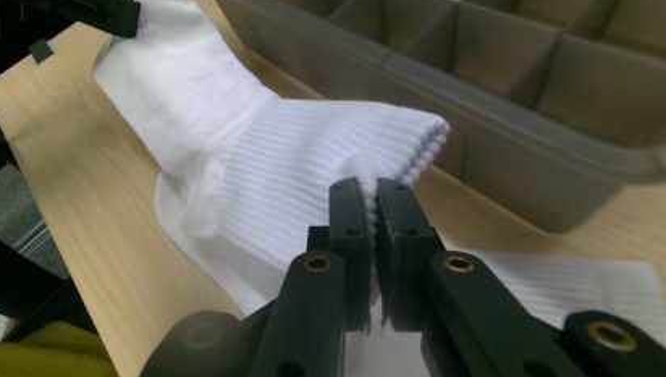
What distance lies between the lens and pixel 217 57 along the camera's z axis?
0.21 metres

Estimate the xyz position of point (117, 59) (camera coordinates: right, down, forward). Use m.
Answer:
(-0.136, -0.082, 0.221)

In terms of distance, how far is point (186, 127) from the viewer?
0.19m

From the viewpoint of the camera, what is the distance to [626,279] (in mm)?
150

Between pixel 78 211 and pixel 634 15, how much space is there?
383 millimetres

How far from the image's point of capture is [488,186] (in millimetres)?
173

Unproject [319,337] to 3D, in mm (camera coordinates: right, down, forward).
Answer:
(-2, 22, 53)

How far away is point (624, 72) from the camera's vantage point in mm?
155

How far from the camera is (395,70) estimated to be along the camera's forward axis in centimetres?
13.7

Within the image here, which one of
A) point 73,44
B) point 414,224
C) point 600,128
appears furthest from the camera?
point 73,44

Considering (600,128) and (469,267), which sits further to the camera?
(600,128)

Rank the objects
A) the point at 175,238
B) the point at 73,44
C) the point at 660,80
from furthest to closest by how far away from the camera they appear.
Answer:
the point at 73,44 > the point at 175,238 > the point at 660,80

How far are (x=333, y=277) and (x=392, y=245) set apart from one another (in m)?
0.02

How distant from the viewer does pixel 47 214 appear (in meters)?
0.26

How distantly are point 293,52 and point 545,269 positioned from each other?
186 millimetres

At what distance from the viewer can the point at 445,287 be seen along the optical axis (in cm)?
6.3

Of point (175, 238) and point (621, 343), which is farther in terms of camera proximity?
point (175, 238)

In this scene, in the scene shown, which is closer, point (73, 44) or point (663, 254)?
point (663, 254)

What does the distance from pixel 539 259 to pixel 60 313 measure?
0.43 metres

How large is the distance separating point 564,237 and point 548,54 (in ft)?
0.29

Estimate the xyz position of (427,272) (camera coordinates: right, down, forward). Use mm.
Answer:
(19, 17, 71)

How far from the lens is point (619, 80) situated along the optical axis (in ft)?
0.52

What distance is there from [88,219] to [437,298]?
0.874 ft
